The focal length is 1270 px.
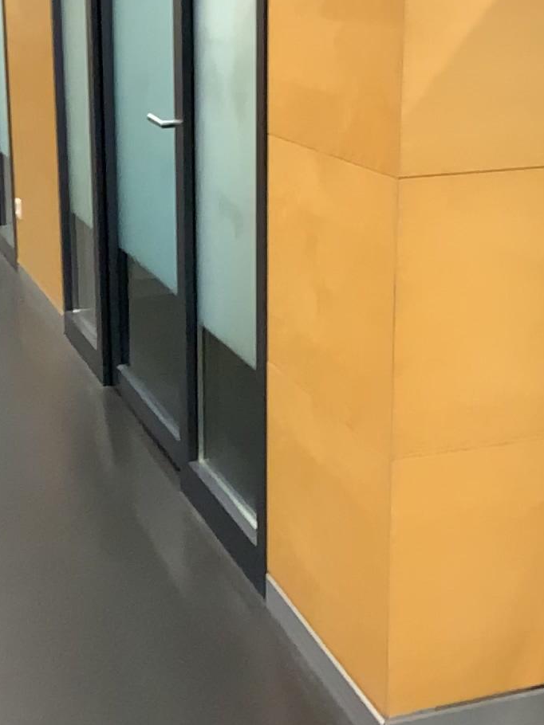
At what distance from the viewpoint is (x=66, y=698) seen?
8.43ft

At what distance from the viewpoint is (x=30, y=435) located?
3.88m

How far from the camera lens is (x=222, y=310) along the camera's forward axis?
3140mm

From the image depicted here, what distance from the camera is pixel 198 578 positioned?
3044mm

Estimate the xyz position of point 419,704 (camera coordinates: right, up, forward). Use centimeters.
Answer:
(27, -63, 242)

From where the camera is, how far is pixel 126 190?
396 cm

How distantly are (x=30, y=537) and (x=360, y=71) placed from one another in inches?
65.3

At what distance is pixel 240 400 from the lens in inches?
121

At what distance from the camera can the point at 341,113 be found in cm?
217

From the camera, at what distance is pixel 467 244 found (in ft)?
7.11

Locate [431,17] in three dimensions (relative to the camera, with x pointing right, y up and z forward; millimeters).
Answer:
(257, 556, 2025)

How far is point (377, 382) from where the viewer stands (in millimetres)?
2200

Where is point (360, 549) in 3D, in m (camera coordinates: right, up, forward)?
(0.15, -0.33, 2.30)
